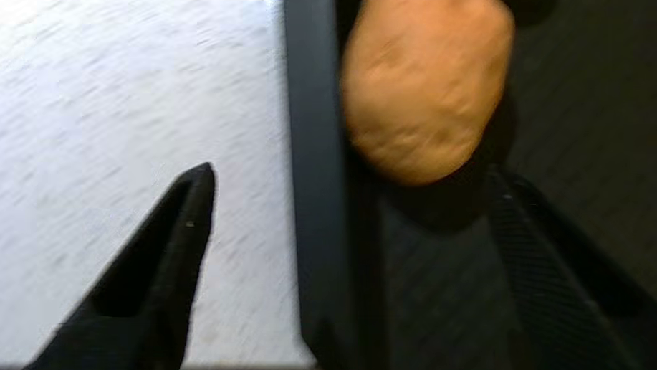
Taking depth into account, what's the distance between the tan potato @ (426, 65) and the black tray @ (312, 148)?
About 0.065 meters, straight-line.
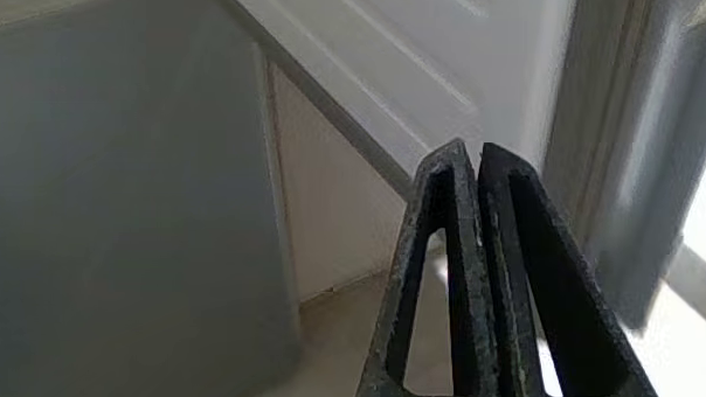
Taking depth into account, what's the distance between point (306, 347) and point (298, 231)?
About 0.273 meters, straight-line.
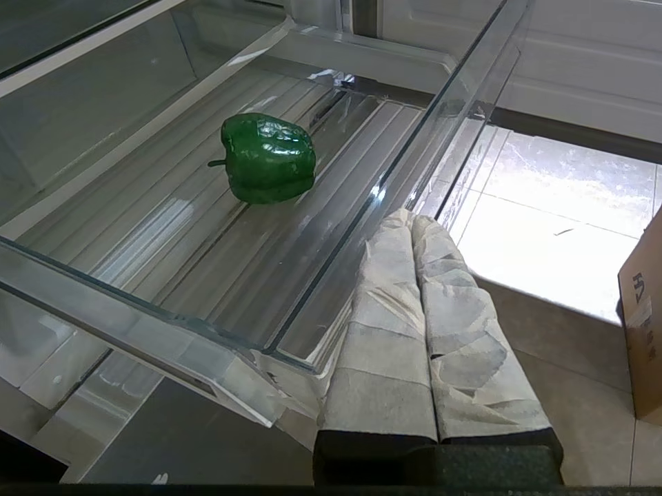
Taking depth into account, what's the distance between point (58, 121) and point (443, 65)?
About 0.420 meters, straight-line.
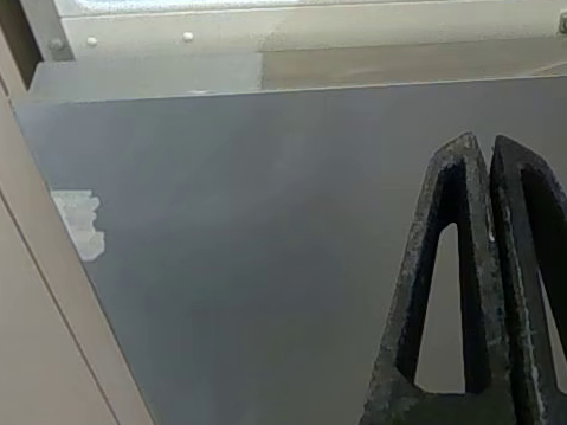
Taking depth into account, what's the distance between point (163, 27) and point (282, 39)?
About 0.103 meters, straight-line.
